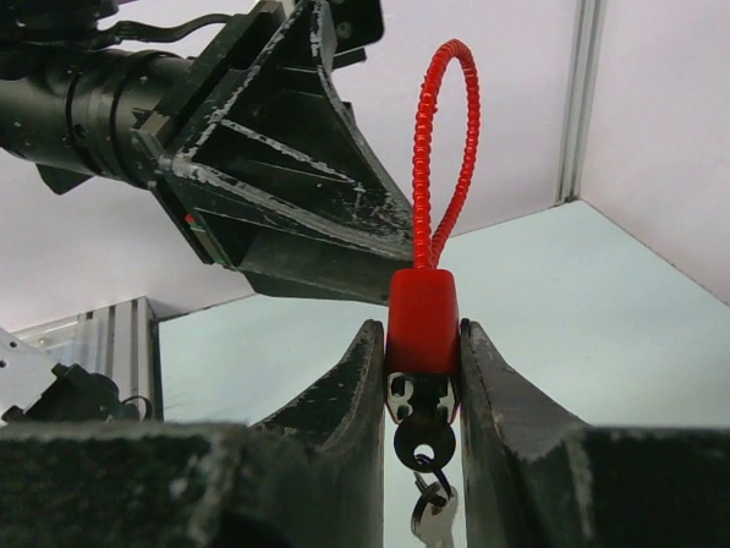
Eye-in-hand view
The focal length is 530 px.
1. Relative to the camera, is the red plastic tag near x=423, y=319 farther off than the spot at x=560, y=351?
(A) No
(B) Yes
A
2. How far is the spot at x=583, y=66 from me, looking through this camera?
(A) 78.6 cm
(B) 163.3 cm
A
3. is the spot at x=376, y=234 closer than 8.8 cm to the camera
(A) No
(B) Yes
A
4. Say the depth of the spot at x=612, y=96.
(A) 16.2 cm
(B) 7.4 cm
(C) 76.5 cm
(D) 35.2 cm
C
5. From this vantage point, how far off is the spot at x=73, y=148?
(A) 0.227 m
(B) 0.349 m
A
